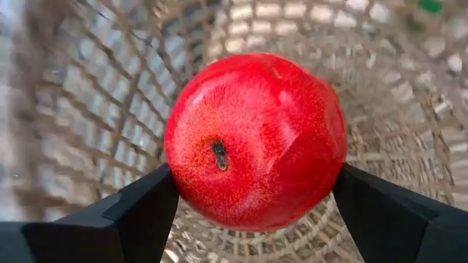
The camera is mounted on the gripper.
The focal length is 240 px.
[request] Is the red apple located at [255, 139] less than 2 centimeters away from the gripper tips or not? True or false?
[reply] false
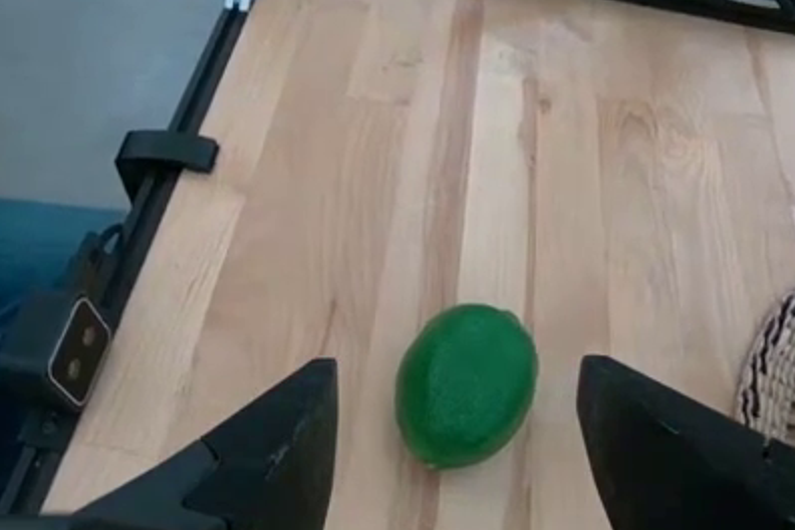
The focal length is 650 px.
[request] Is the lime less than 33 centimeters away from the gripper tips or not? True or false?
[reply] true
